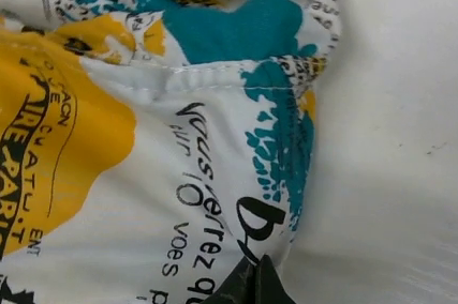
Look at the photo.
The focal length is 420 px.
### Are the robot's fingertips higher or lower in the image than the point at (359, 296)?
In the image, the robot's fingertips appear higher than the point at (359, 296).

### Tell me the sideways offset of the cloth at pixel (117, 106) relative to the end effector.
Maybe 4.8cm left.

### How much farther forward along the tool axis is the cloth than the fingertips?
Around 3.7cm to go.

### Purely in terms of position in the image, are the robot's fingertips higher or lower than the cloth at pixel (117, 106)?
The robot's fingertips are lower in the image.

